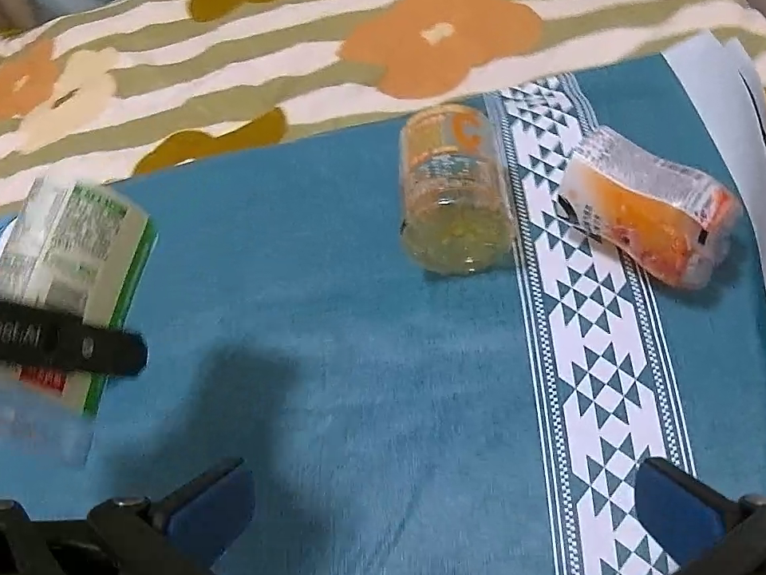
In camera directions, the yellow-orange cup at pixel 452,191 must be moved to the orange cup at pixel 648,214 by 4 in right, 1 in down and 1 in back.
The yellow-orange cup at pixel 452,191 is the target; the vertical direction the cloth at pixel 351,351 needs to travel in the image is up.
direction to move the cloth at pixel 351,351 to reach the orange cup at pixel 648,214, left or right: right
